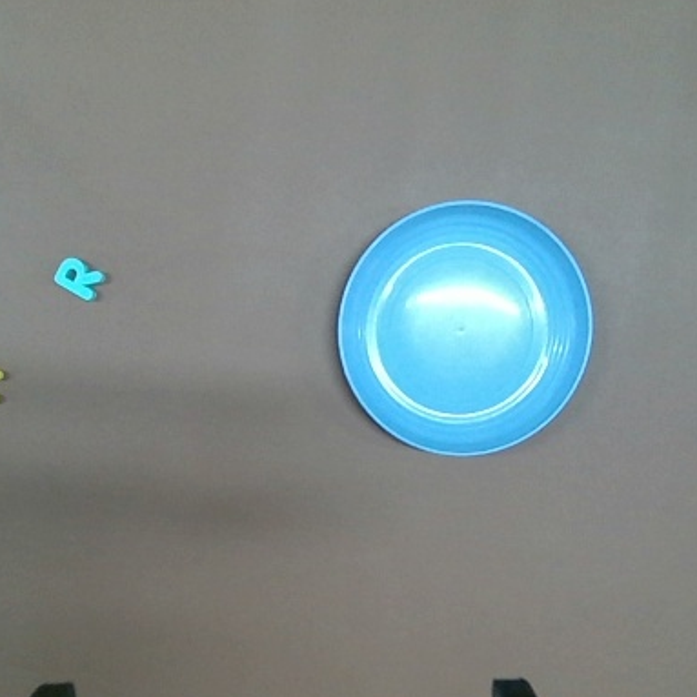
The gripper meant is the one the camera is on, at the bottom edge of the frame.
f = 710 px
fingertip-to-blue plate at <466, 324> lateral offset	right 12.0 centimeters
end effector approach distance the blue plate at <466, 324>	40.9 centimeters
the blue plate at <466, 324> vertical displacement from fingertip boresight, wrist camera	up 10.0 centimeters
